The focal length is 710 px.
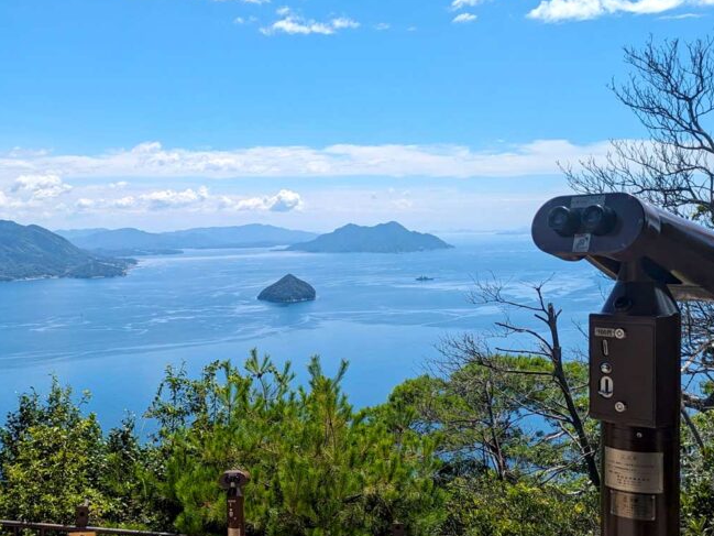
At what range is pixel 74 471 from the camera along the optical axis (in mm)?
5059

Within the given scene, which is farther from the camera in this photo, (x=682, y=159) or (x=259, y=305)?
(x=259, y=305)

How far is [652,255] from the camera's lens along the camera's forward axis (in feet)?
4.32

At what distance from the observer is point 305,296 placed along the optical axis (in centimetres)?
6116

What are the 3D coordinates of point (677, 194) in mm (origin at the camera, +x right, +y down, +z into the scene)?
(3048, -699, 7073)

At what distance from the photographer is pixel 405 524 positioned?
4.24 m

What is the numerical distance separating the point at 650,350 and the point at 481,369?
10.4 m

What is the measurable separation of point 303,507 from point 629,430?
290cm

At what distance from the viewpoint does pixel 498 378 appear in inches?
428

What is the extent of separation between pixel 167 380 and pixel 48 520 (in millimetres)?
1719

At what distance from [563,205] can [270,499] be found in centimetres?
317

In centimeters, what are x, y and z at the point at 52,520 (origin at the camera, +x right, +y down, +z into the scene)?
(-211, 175, 469)

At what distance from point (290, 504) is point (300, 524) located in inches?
6.0

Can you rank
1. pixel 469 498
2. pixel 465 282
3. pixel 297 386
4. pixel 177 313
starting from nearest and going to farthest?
pixel 297 386 → pixel 469 498 → pixel 177 313 → pixel 465 282

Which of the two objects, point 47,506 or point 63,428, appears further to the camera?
point 63,428

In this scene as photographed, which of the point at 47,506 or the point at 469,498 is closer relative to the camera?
the point at 47,506

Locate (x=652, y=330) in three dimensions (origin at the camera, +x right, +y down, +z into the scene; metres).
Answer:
(0.51, 0.11, 1.26)

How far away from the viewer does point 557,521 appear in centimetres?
561

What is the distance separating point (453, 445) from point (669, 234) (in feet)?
30.1

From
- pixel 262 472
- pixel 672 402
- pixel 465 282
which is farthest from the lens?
pixel 465 282

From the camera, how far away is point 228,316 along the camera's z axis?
5365cm

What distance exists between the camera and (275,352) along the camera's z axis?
38271 mm

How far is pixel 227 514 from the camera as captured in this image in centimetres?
381
